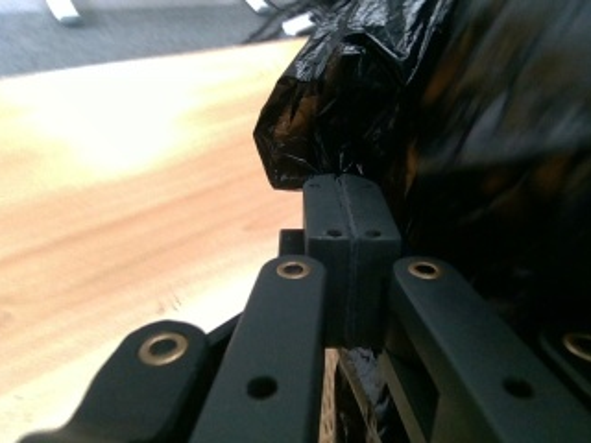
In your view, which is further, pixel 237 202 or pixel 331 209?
pixel 237 202

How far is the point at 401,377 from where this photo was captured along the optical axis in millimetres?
76

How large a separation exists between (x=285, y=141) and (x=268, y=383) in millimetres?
112

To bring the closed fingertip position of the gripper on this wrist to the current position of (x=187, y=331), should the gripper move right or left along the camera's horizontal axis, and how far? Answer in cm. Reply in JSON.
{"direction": "left", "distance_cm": 2.7}

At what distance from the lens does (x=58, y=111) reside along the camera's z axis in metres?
0.328

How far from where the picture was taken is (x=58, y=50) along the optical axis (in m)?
1.239

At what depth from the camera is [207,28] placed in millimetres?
1527

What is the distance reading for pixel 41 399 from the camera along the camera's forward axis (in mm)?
214

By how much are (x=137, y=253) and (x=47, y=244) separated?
0.055 meters

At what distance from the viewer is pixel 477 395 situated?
0.050 m

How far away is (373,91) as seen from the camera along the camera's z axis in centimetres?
12.4

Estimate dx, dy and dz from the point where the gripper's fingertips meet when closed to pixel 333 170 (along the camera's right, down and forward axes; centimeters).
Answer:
(0.4, -1.4, 3.6)

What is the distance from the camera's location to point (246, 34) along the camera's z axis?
1.577 meters

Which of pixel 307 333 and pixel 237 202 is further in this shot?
pixel 237 202

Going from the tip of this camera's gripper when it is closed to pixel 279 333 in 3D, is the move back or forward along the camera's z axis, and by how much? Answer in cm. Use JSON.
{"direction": "back", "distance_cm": 4.6}

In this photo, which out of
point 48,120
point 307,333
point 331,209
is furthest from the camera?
point 48,120

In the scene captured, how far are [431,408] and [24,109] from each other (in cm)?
36.5

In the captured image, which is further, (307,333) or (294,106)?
(294,106)

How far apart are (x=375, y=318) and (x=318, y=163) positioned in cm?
7.2

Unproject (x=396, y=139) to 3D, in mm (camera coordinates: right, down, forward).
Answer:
(32, -26, 126)

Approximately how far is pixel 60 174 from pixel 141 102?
0.333 feet

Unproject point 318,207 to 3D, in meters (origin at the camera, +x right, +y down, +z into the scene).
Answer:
(0.006, -0.004, 0.102)

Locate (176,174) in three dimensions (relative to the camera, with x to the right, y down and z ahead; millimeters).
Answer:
(-94, -37, 323)

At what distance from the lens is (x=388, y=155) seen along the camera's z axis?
12.9cm

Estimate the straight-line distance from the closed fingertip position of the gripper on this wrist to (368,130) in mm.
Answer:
36

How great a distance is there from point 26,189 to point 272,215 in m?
0.172

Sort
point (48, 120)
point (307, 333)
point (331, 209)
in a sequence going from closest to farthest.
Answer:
point (307, 333)
point (331, 209)
point (48, 120)
